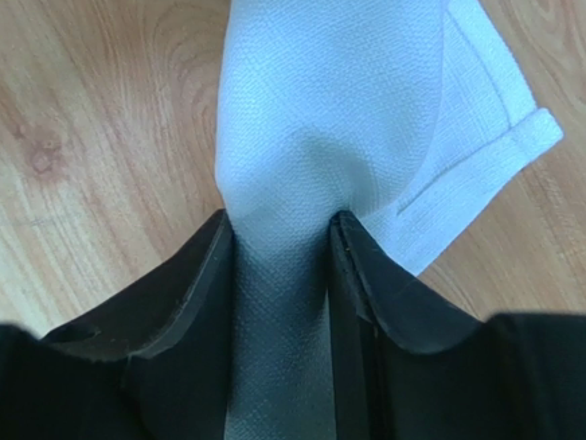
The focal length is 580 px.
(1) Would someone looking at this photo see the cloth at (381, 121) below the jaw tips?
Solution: no
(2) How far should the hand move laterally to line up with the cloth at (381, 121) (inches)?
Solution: right: 0.9 in
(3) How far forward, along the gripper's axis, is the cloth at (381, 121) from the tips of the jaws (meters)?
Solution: 0.009 m
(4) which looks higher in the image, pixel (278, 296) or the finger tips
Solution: the finger tips
